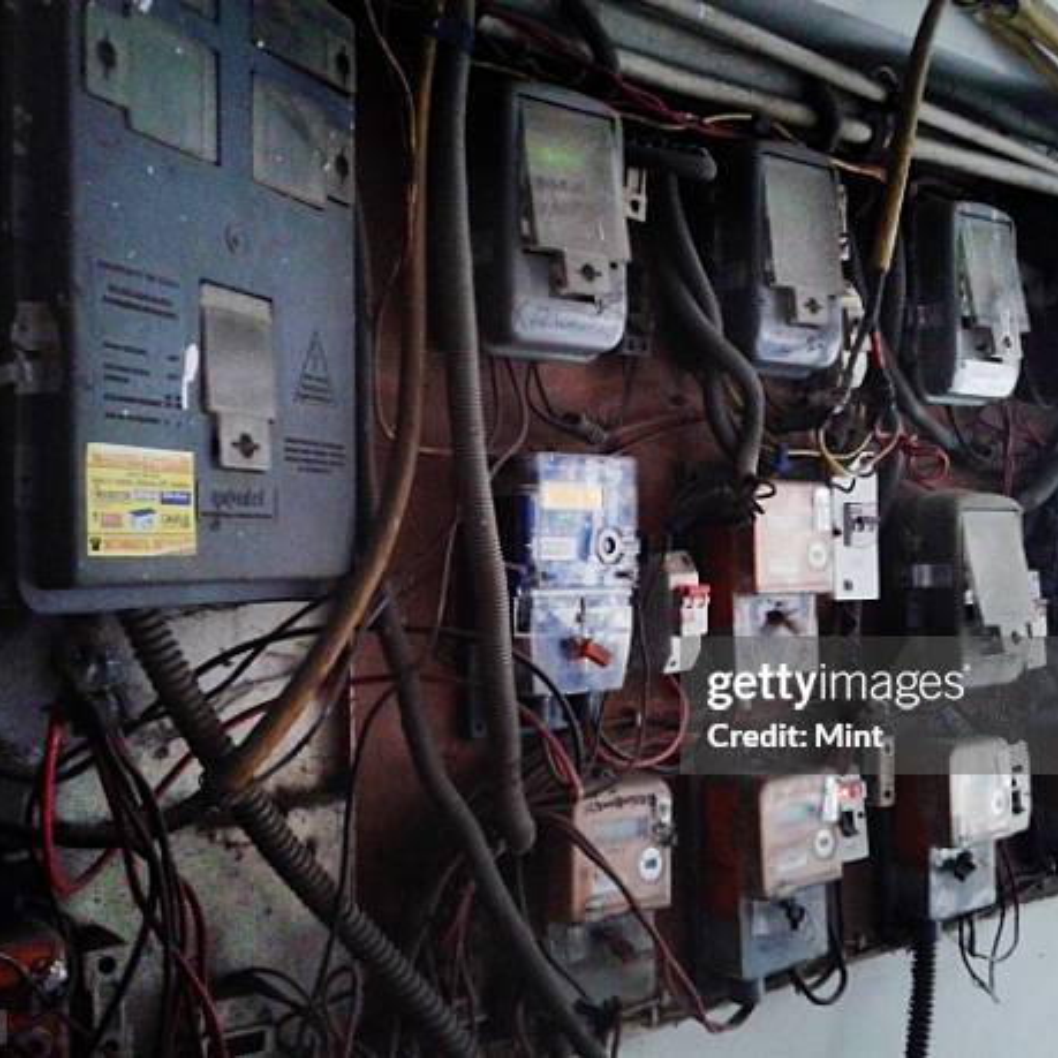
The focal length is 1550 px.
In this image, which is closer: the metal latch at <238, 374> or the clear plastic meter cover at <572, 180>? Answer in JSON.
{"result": "metal latch"}
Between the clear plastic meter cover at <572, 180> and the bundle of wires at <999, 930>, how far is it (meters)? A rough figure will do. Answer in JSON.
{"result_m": 1.1}
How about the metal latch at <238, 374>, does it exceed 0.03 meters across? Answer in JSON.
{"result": true}
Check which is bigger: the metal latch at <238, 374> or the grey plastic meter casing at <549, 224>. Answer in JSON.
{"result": "grey plastic meter casing"}
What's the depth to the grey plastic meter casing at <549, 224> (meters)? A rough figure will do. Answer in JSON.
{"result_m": 1.3}
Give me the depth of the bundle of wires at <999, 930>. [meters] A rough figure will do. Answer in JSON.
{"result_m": 1.9}
